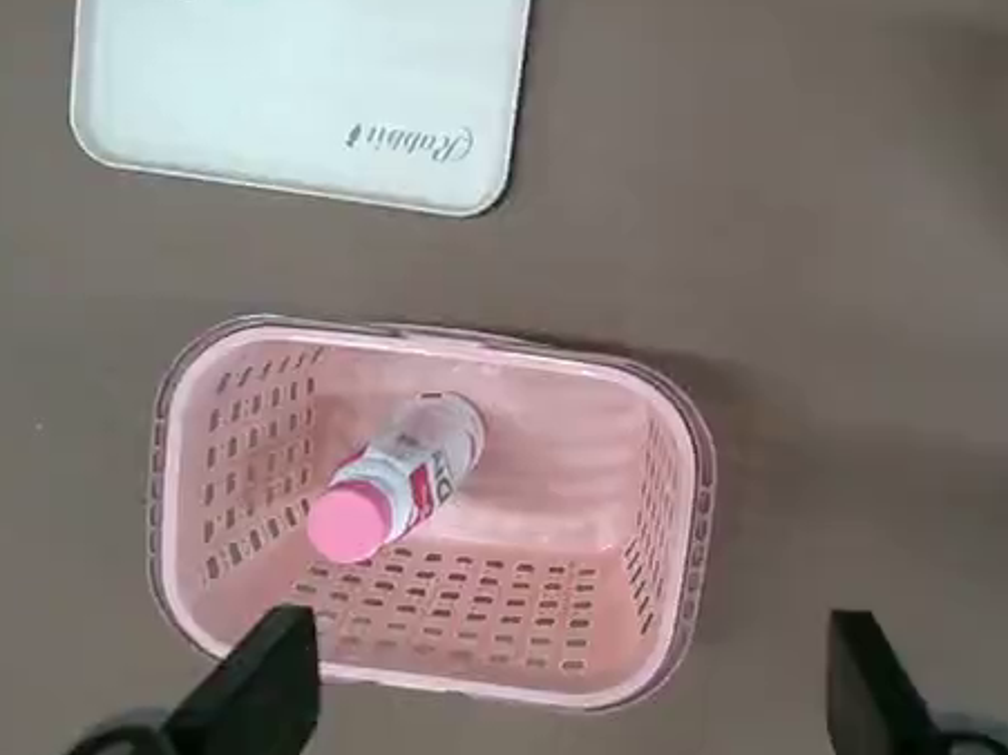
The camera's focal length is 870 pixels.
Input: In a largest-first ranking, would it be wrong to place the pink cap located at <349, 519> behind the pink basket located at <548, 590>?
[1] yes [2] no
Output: 2
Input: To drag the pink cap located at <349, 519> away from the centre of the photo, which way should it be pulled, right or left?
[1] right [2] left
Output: 2
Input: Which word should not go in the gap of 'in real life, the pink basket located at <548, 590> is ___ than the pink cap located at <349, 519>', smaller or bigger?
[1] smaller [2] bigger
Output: 1
